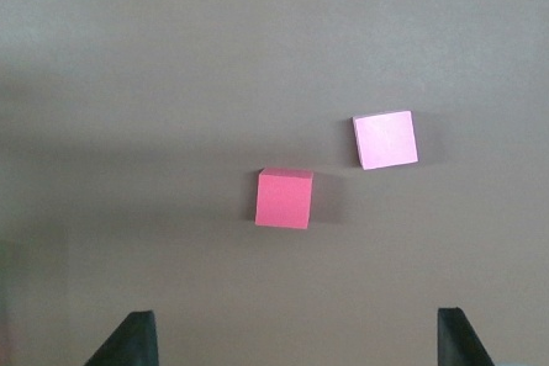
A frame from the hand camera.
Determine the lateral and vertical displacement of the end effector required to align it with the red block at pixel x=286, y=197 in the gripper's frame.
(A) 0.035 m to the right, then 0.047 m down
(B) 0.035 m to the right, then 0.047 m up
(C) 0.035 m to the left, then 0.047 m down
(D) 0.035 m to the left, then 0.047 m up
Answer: (C)
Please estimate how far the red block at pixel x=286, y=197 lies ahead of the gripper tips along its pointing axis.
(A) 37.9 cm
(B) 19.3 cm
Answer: (A)
